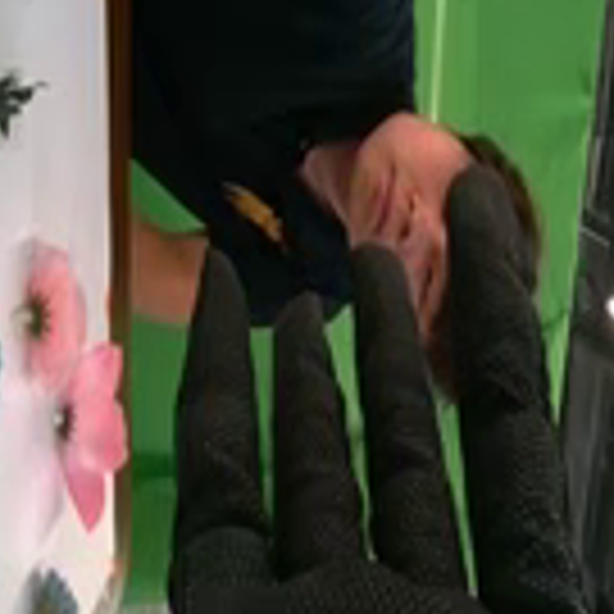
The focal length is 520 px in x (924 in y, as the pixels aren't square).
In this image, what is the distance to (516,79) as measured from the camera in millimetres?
1416

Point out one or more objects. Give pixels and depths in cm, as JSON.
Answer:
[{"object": "pink flowers", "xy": [88, 434], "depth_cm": 36.2}]

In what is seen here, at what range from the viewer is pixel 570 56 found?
55.48 inches

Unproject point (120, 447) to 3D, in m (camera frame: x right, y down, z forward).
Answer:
(-0.127, 0.055, 0.368)

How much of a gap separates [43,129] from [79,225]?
64mm

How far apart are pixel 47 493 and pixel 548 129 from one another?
1426mm

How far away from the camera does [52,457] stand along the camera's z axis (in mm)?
361

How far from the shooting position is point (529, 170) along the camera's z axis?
143.6 centimetres

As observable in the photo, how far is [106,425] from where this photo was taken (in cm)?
36.5

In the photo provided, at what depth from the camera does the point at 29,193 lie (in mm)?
321

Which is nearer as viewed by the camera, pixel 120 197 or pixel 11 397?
pixel 11 397

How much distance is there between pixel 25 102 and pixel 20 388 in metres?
0.093

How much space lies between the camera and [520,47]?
4.626ft

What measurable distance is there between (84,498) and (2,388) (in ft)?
0.287

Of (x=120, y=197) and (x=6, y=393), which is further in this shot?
(x=120, y=197)

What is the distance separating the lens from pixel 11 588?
1.034ft

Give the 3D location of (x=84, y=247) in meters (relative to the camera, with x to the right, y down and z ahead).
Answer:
(-0.165, -0.025, 0.404)
